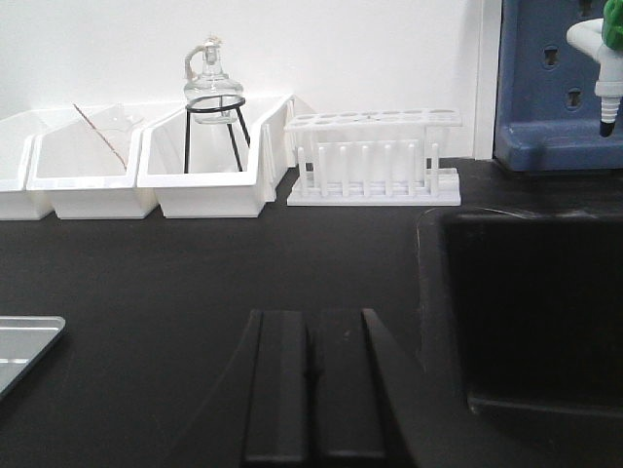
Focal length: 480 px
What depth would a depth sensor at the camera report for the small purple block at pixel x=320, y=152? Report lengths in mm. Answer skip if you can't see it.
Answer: skip
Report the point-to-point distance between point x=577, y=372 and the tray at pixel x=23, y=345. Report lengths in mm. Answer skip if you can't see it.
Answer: 619 millimeters
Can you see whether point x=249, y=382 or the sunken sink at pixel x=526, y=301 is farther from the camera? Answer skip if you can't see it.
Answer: The sunken sink at pixel x=526, y=301
